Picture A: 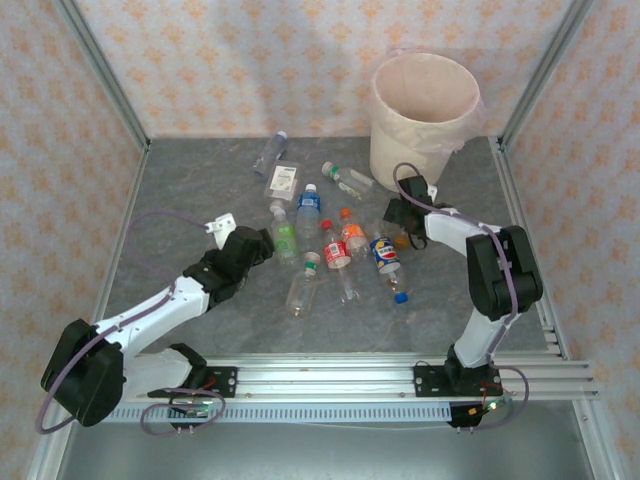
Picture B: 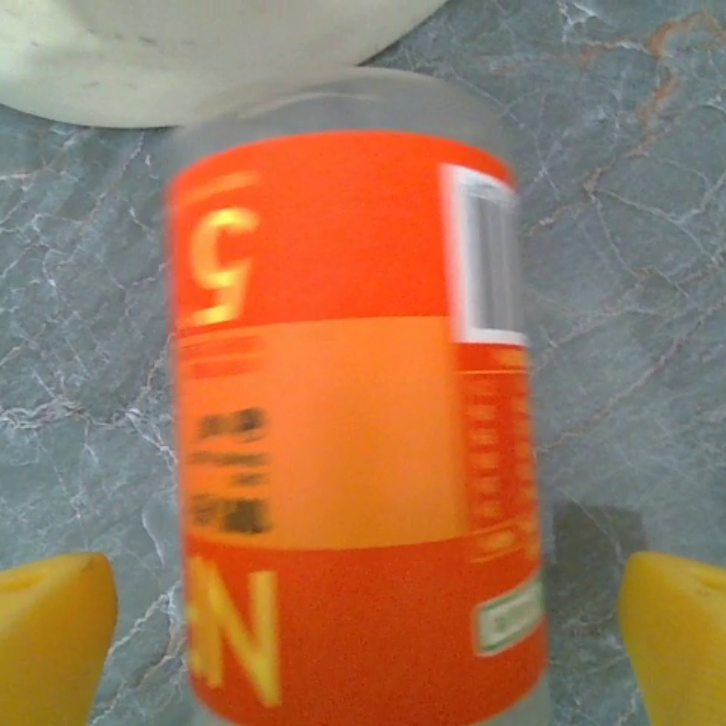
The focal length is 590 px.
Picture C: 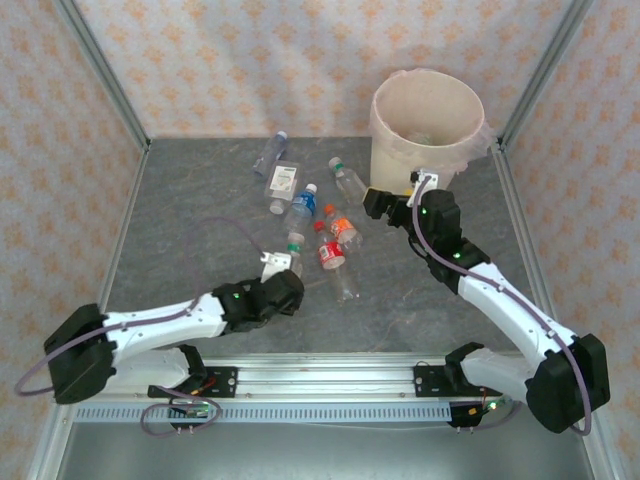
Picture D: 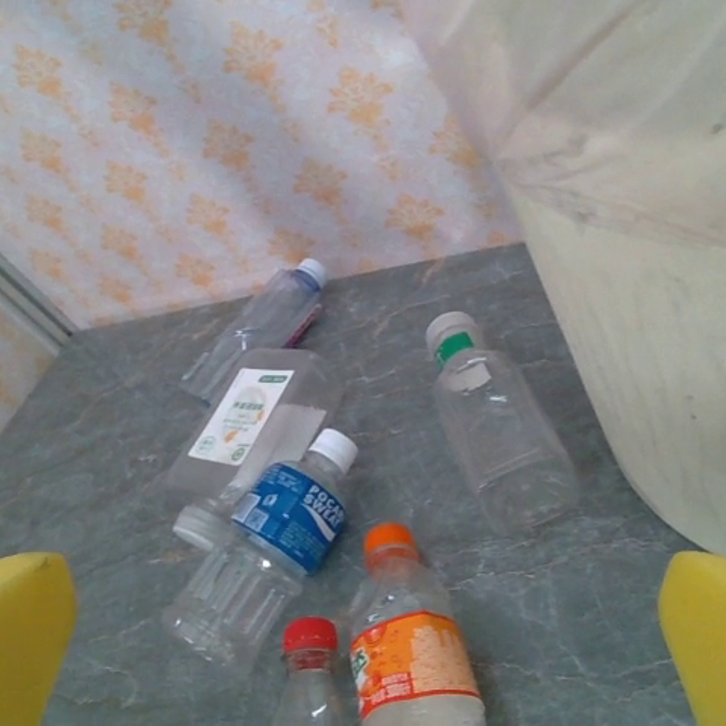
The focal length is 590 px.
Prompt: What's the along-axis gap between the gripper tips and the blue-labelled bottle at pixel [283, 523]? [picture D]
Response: ~8.3 inches

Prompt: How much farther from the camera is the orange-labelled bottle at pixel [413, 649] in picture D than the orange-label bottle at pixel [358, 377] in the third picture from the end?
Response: 8.1 inches

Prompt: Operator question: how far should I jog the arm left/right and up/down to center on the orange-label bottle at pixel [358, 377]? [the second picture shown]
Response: left by 0.0 inches, up by 1.5 inches

